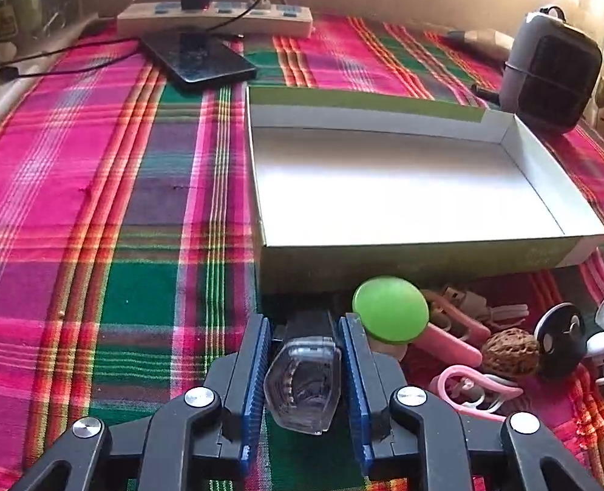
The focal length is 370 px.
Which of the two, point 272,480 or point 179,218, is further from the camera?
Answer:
point 179,218
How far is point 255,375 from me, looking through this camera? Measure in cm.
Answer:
9.0 centimeters
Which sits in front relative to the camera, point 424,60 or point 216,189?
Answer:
point 216,189
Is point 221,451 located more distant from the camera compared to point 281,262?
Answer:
no
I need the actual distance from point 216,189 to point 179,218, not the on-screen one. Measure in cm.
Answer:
3.2 centimeters
